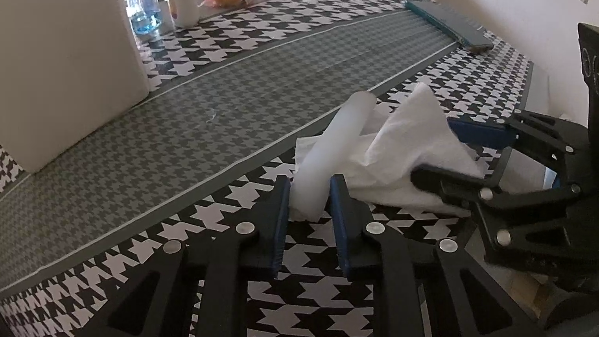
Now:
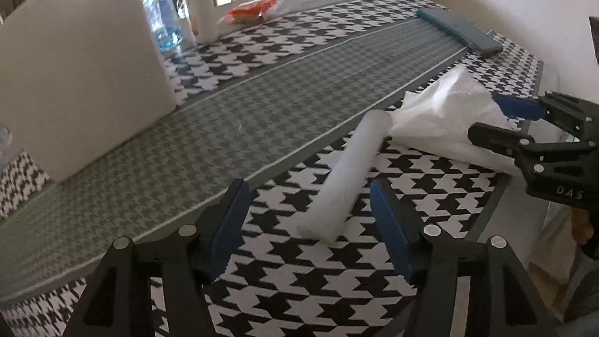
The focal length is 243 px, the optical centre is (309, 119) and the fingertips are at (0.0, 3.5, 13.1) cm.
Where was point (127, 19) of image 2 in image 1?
out of view
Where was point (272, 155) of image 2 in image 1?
[246, 148]
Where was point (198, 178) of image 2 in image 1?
[167, 171]
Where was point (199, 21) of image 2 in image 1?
[179, 3]
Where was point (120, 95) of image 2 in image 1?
[90, 81]
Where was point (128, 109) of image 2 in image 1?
[98, 96]
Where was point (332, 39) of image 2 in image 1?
[316, 27]
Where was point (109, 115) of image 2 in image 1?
[79, 102]
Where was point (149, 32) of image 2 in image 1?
[123, 14]
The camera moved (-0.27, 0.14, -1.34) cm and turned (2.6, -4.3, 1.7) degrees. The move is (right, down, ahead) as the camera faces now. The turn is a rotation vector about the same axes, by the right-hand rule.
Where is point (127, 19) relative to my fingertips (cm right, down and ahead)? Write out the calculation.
Same point in image 1: out of view, so can't triangulate
Depth by eye ~ 12.6 cm
Right of the camera ~ -13.0 cm
Down from the camera ~ -7.2 cm
Offset = (right, down, depth) - fingertips = (-13.0, -7.2, 12.6) - (0.0, 3.5, 13.1) = (-13.0, -10.7, -0.5) cm
Between the fingers? no
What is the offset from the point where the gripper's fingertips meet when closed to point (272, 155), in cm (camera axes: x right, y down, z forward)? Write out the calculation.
Same point in image 1: (246, 148)
Lens distortion: small
With the camera's turn undone = (246, 148) rotated by (-2.6, 4.3, -1.7) degrees = (266, 160)
Disparity in x = 266 - 272 = -6 px, too small to triangulate
Depth by eye ~ 16.5 cm
Right of the camera = (x - centre x) * depth / focal length = (272 - 309) * 16.5 / 243 = -2.5 cm
Down from the camera = (y - centre y) * depth / focal length = (155 - 119) * 16.5 / 243 = 2.4 cm
Offset = (right, down, depth) - fingertips = (-2.5, 2.4, 16.5) - (0.0, 3.5, 13.1) = (-2.5, -1.1, 3.4) cm
Between the fingers? no
